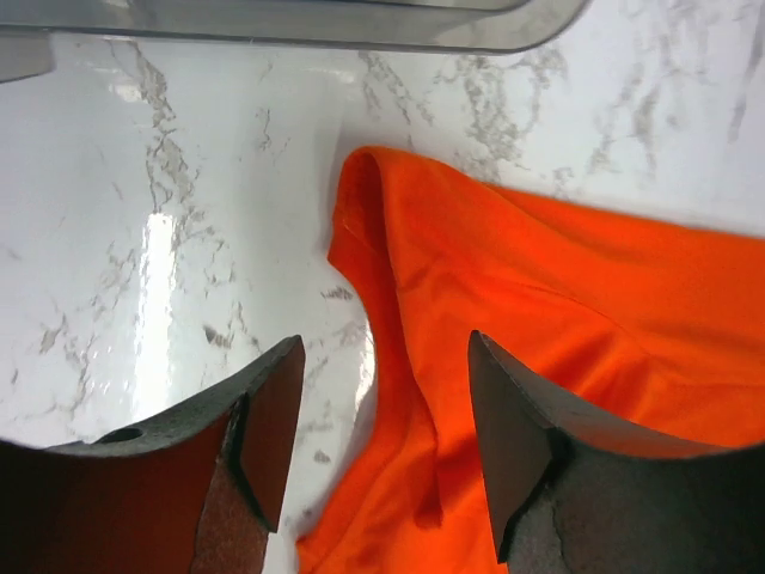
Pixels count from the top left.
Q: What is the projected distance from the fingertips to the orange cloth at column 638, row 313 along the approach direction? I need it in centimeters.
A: 9.4 centimeters forward.
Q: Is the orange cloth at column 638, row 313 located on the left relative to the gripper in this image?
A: no
